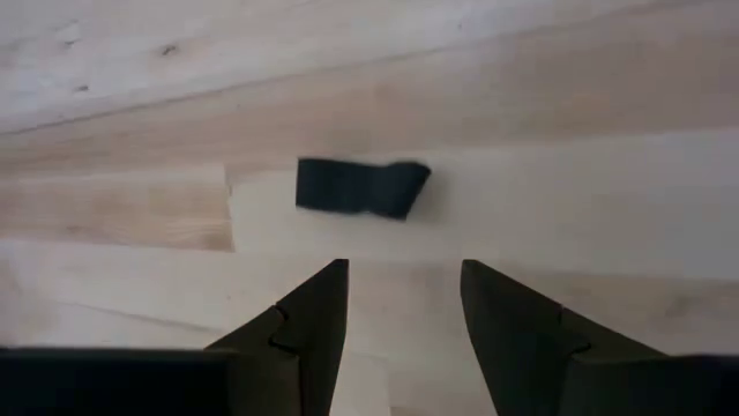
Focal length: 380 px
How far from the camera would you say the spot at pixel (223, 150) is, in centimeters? 18.0 cm
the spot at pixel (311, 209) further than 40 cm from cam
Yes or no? no
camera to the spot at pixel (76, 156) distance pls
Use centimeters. 23.3 cm
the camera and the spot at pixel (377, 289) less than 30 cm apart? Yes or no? yes
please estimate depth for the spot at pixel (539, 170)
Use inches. 4.9 in
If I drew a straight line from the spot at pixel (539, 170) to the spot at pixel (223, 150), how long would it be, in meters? 0.140 m
